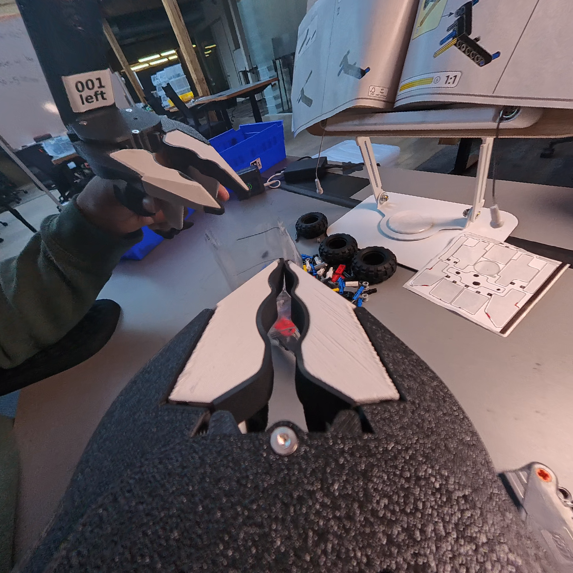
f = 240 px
> Give me the depth of the surface at <179, 399>. (in mm) Just the number.
64
> Which is at a greater distance from the camera, the white stand at <418, 217> or the sticker sheet at <483, 279>?
white stand
> Distance between the sticker sheet at <483, 279> and the open instruction booklet at <434, 52> please
(in mm) Just the number.
221
> Let me check the distance from the surface at <263, 82> to the surface at <298, 280>. (in mm) Just the number.
3652
